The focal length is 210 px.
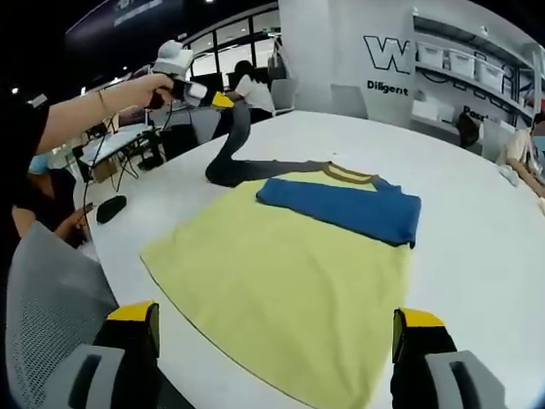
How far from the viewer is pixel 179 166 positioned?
57.6 cm

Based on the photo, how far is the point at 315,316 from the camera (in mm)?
191

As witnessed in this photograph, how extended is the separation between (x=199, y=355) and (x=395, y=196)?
39.9 centimetres

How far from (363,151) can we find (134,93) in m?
0.59

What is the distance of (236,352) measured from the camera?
163 millimetres

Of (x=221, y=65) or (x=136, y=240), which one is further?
(x=221, y=65)

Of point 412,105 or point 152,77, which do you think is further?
point 412,105

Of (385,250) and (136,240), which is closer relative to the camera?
(385,250)

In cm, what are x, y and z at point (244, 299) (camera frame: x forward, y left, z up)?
(21.4, 3.2, -10.8)

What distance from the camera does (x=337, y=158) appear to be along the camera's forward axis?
518 millimetres

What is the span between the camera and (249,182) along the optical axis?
43.1 centimetres

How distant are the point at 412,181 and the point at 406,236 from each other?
22.2 centimetres

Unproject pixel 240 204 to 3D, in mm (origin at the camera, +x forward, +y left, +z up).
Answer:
(368, 57, -1)

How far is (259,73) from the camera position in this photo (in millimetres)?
1862

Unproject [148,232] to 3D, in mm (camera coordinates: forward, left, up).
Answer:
(329, 231, -49)

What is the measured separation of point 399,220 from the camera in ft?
0.95

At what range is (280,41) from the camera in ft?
6.50

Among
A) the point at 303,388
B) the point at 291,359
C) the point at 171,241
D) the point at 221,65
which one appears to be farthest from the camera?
the point at 221,65

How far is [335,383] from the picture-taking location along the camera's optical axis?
0.417 feet

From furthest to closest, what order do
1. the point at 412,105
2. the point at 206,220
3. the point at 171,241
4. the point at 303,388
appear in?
the point at 412,105 > the point at 206,220 > the point at 171,241 > the point at 303,388

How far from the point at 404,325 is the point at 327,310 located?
138 millimetres

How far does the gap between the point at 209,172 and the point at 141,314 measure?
0.44 m

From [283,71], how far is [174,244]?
254.8 cm
